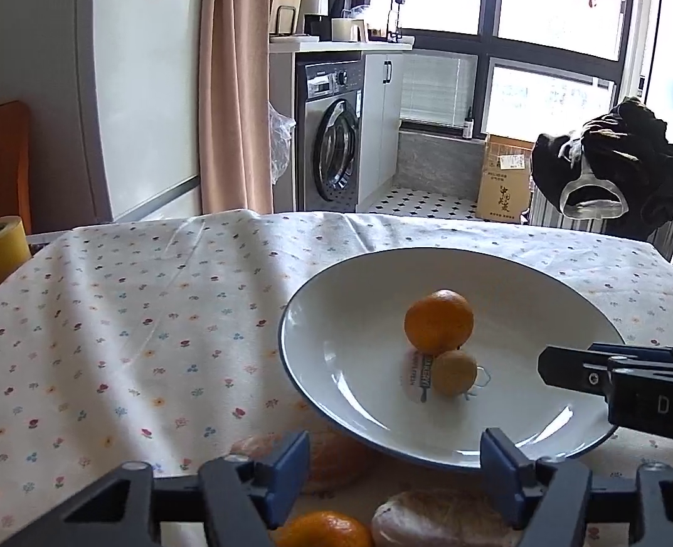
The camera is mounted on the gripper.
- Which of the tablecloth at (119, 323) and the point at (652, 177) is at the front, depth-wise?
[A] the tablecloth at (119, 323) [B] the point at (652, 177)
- [A]
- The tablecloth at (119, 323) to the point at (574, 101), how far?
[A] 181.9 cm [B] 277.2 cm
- [B]
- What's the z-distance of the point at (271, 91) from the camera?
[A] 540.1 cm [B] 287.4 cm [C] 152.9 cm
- [C]
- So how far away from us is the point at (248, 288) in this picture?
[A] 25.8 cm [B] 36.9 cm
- [B]
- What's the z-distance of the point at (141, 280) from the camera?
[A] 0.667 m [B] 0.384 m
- [B]
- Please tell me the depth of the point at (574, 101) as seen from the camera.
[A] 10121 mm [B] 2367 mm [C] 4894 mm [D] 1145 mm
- [B]
